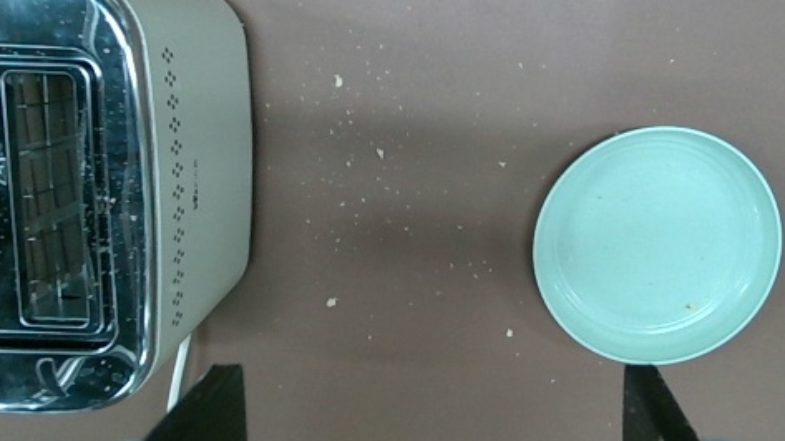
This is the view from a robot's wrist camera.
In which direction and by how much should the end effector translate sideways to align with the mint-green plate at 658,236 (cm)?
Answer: 15.8 cm to the right
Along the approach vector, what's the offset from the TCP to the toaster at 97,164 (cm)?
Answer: 17.0 cm
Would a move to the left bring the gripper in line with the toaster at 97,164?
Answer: yep
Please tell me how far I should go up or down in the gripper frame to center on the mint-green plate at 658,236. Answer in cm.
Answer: 5.3 cm down
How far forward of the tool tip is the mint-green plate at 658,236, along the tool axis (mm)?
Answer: 359 mm
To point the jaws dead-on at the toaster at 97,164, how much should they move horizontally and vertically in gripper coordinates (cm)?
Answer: 18.7 cm to the left, then 3.2 cm up
